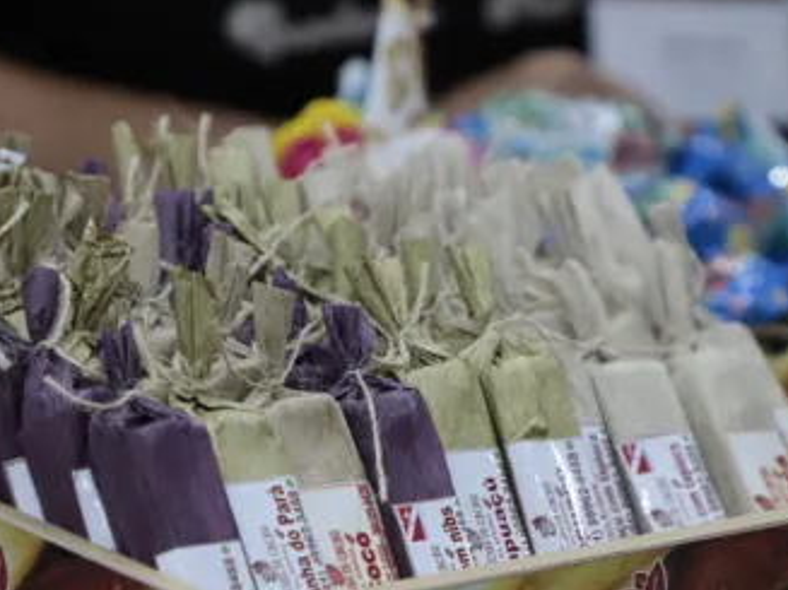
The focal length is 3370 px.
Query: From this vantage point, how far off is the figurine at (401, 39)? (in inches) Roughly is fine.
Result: 57 in.
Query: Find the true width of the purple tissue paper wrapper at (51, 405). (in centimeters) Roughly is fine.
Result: 3 cm.
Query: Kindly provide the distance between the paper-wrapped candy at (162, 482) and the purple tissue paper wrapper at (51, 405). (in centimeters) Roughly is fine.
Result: 5 cm.
